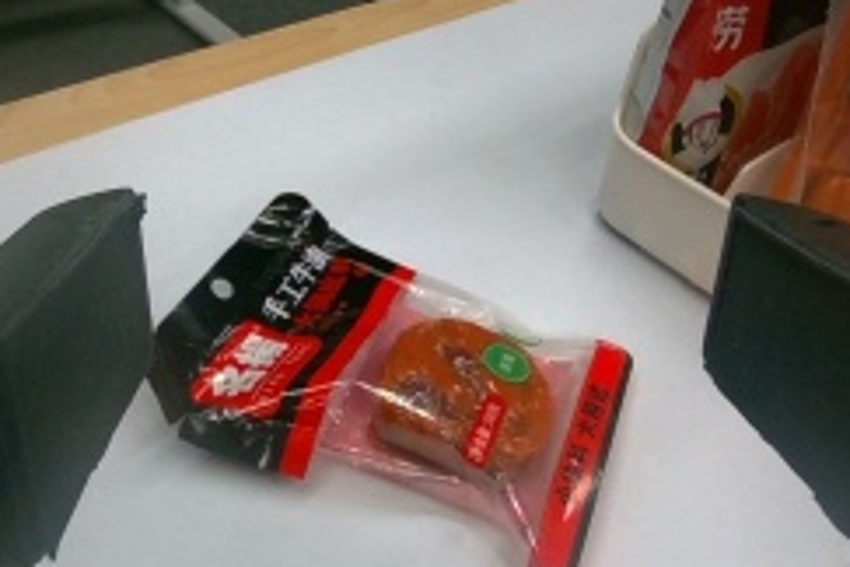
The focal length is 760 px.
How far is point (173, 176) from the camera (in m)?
0.35
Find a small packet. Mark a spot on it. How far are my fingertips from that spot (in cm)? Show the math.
Where the fingertips would meet: at (414, 240), depth ~ 10.8 cm
Small packet: at (327, 355), depth ~ 26.1 cm
Forward = object depth - fingertip depth = 26.1 - 10.8 = 15.3 cm
Right of the fingertips ~ -2.3 cm
Down from the fingertips ~ 3.3 cm
Straight-line distance = sqrt(forward**2 + right**2 + down**2) = sqrt(15.3**2 + (-2.3)**2 + 3.3**2) = 15.8 cm
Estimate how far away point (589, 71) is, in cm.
48.0
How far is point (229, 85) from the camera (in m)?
0.43
